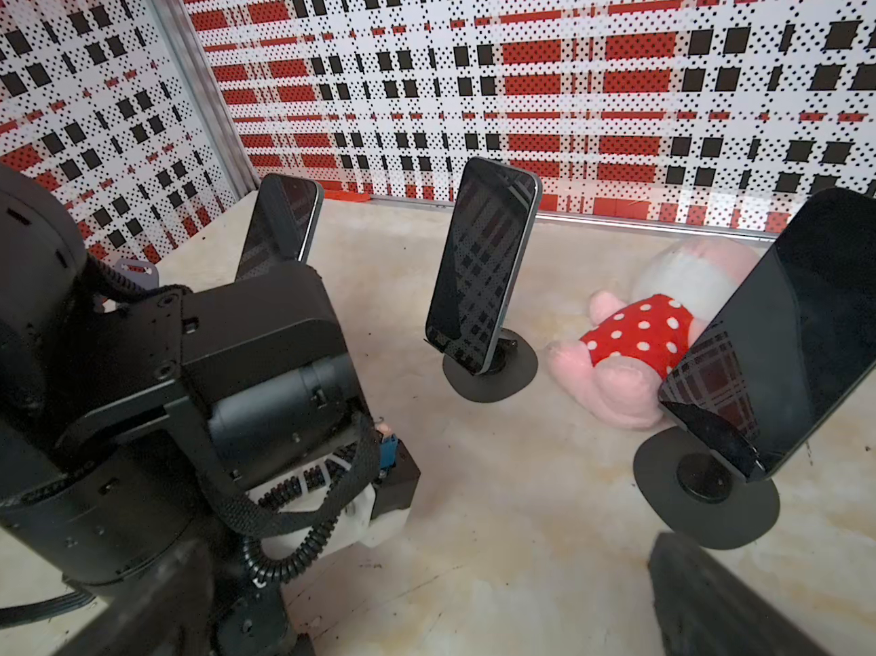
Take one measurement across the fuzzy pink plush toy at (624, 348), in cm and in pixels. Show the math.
Actual span ≈ 15.4 cm
Edge pixels: (588, 410), (691, 238)
Span in pixels = √((691 − 588)² + (410 − 238)²) = 200 px
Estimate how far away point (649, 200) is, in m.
0.570
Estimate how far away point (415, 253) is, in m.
0.568
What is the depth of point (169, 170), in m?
0.728
